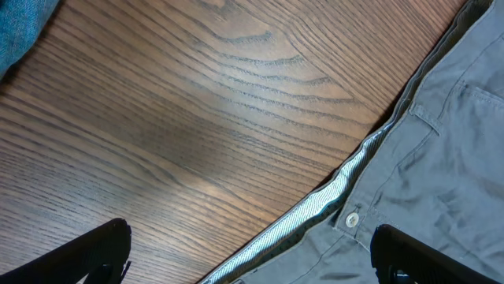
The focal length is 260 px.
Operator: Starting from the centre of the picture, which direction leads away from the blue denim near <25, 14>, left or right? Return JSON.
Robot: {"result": "right"}
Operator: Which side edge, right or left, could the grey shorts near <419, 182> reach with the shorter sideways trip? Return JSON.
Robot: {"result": "right"}
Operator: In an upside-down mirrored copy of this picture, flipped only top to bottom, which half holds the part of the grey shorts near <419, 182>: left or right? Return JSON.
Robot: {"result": "right"}
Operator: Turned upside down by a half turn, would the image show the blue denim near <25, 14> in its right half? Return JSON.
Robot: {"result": "yes"}
